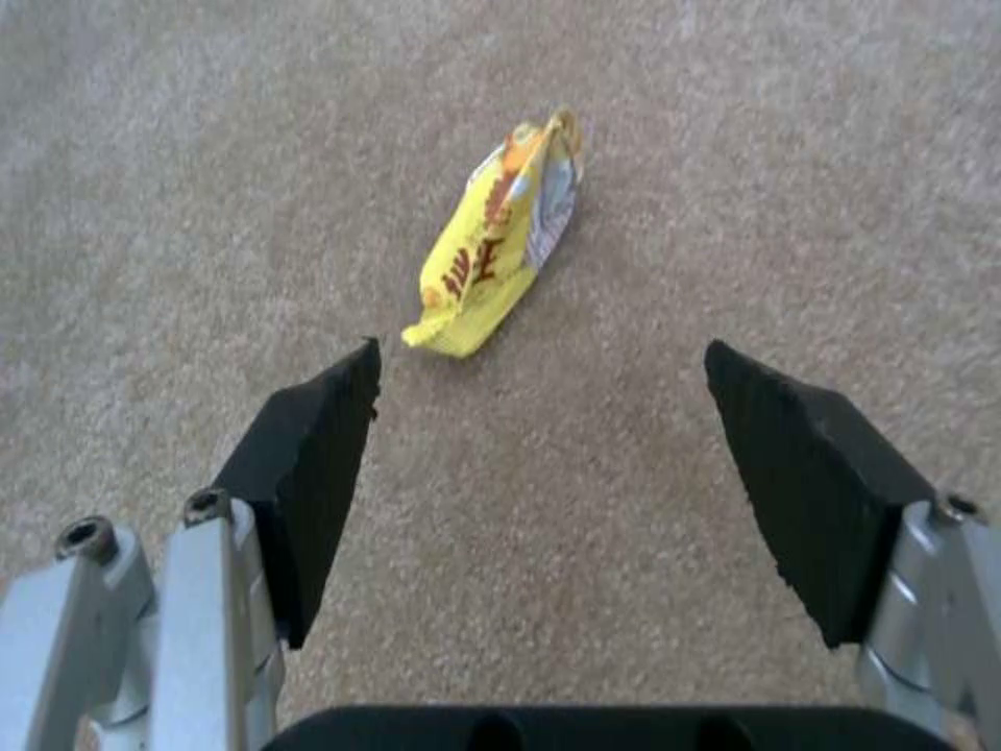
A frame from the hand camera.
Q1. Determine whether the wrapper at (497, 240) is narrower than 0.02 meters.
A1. no

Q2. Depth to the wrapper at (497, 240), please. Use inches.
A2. around 8.7 inches

